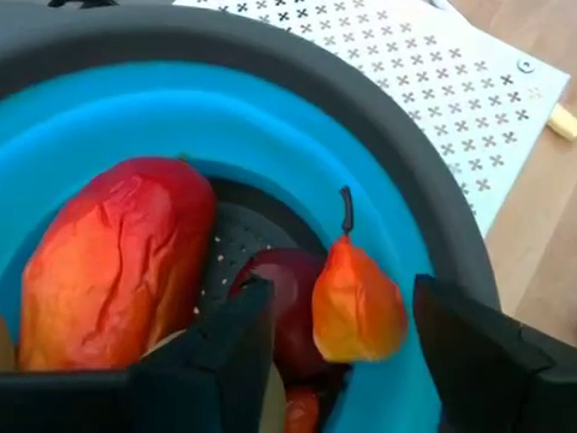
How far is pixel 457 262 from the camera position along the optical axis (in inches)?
3.98

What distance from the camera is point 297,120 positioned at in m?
0.139

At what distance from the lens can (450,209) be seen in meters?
0.105

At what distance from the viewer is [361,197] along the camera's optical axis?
0.133m

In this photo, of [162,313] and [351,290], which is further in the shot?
[162,313]

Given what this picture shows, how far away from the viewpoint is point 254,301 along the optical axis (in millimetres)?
88

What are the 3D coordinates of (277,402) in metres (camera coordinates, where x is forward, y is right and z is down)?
(0.115, -0.003, 0.055)

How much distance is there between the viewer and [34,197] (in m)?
0.156

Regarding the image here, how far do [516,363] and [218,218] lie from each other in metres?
0.148

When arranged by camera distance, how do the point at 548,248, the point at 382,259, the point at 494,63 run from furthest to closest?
the point at 548,248
the point at 494,63
the point at 382,259

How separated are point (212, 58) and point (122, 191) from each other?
0.056 m

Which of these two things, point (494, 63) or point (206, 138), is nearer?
point (206, 138)

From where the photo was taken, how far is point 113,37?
5.24 inches

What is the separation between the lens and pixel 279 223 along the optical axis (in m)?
0.181

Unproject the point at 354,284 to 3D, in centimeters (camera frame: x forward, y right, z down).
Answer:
(10.7, 1.8, 1.9)

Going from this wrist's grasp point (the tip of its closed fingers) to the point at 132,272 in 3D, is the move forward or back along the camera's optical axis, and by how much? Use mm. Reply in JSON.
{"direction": "forward", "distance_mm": 20}

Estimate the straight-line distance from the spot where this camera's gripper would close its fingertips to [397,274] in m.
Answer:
0.024

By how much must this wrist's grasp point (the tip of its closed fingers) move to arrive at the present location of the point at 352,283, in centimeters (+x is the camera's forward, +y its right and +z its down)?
(-0.2, 0.3, -0.2)

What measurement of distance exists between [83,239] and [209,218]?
0.047m

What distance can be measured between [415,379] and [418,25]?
19.6cm

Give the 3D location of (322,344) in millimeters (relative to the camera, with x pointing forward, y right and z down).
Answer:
(112, 10, 37)

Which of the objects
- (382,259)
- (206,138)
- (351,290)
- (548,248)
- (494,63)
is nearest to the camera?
(351,290)

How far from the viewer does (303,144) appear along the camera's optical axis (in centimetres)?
14.2

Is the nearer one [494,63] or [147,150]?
[147,150]

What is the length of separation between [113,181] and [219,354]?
10.1cm

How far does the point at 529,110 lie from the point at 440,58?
5.5 centimetres

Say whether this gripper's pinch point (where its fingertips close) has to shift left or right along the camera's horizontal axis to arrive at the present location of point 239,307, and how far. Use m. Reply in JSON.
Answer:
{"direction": "left", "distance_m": 0.026}
